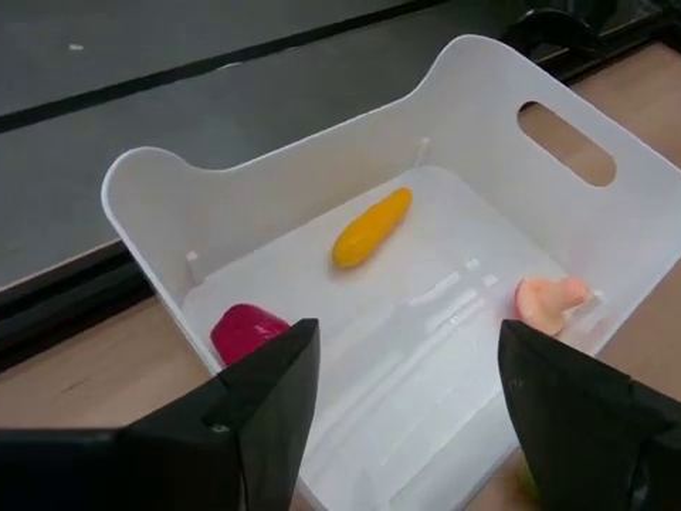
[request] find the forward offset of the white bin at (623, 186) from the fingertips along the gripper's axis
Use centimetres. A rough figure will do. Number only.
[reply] 11
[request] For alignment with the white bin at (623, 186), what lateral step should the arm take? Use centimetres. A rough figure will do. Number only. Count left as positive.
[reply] -11
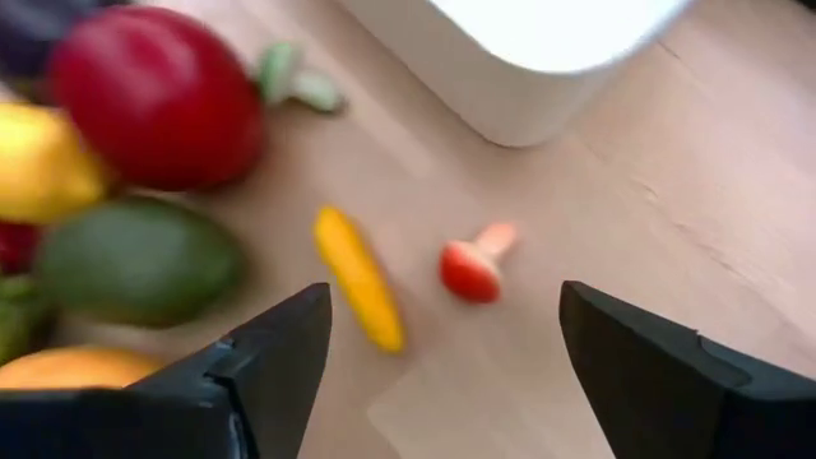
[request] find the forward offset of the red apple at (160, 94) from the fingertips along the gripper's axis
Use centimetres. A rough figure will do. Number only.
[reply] 5
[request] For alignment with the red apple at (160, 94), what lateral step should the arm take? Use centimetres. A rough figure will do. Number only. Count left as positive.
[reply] +10
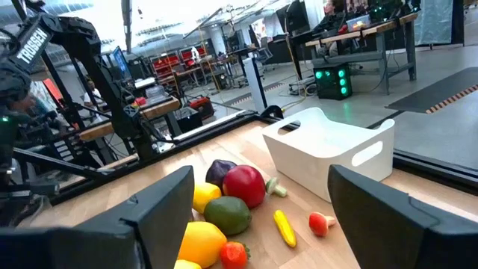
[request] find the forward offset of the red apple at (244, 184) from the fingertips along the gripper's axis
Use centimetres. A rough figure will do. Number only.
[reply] 23
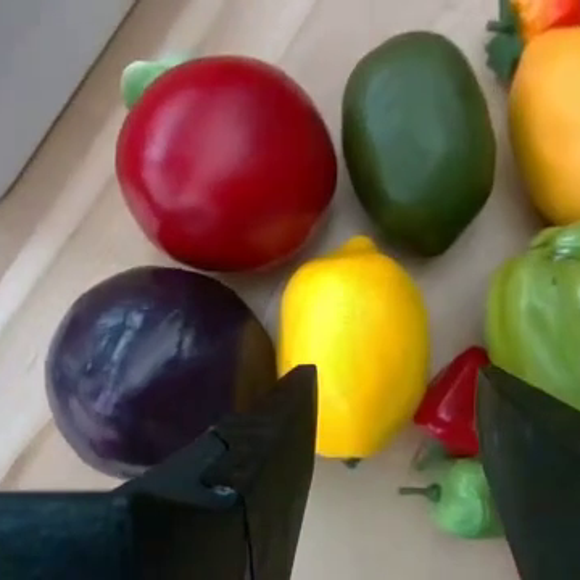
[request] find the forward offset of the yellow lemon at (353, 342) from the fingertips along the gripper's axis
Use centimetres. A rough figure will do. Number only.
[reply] 4
